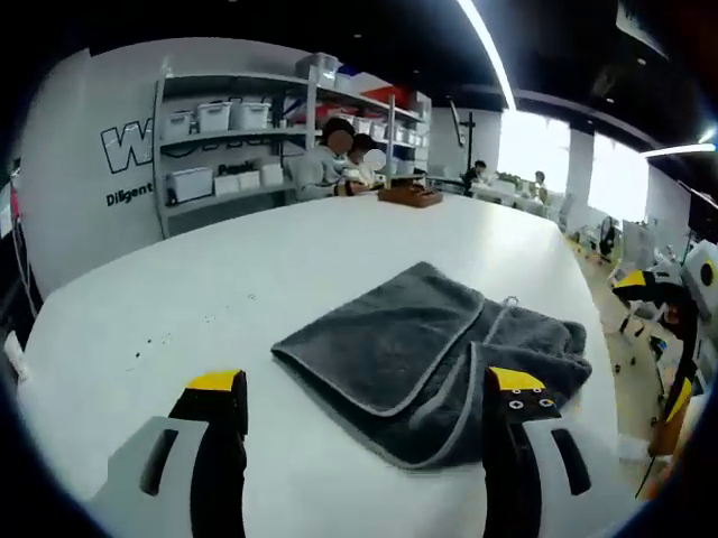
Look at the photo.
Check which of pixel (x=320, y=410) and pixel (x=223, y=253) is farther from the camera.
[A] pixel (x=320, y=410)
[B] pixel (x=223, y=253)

[B] pixel (x=223, y=253)

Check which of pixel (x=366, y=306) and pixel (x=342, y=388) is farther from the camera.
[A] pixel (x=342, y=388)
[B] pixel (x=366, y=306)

[B] pixel (x=366, y=306)

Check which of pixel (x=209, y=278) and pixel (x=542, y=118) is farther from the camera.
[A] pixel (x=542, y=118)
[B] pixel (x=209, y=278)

[A] pixel (x=542, y=118)

